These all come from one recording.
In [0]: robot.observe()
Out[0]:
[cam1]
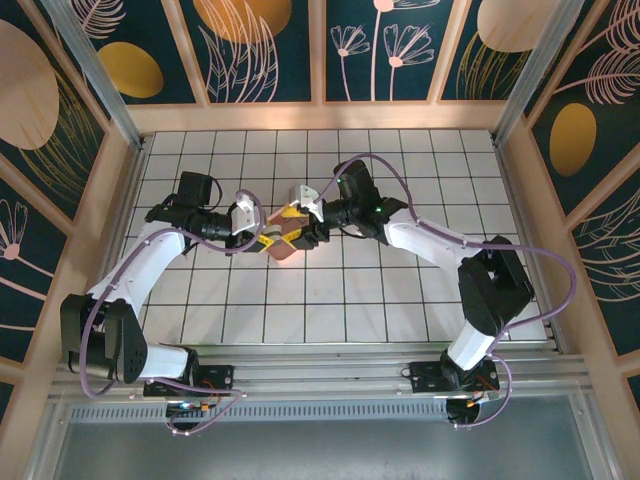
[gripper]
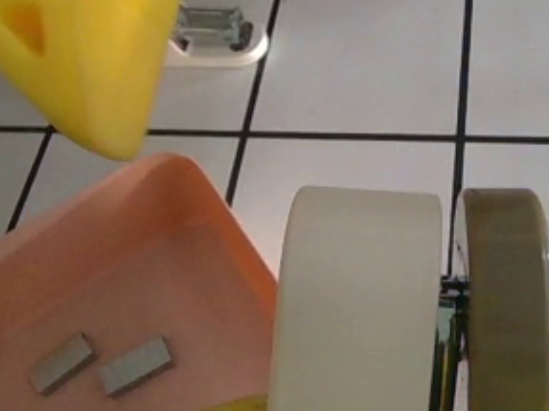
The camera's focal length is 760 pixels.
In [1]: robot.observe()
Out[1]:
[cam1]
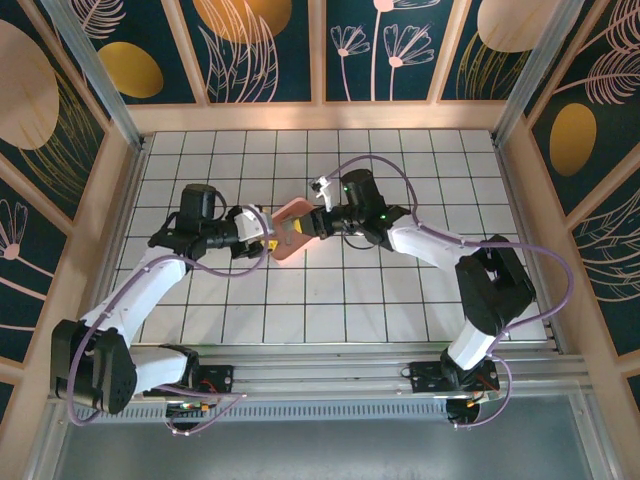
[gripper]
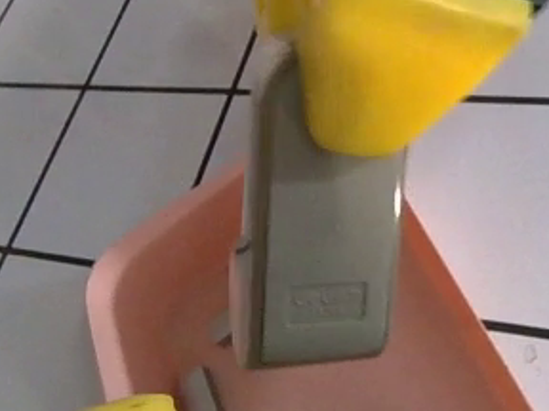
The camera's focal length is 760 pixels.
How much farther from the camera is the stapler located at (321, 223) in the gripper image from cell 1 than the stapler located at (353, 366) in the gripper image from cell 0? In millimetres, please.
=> 63 mm.
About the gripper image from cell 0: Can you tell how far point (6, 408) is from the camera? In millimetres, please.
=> 315 mm.
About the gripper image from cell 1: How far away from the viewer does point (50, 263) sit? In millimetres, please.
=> 391 mm.
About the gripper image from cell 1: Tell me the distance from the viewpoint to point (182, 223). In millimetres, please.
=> 318 mm.
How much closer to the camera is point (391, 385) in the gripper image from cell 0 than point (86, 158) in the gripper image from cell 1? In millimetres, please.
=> 344 mm.
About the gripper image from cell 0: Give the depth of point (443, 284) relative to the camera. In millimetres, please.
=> 73 mm.
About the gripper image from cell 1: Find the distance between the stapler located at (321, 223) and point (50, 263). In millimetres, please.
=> 284 mm.
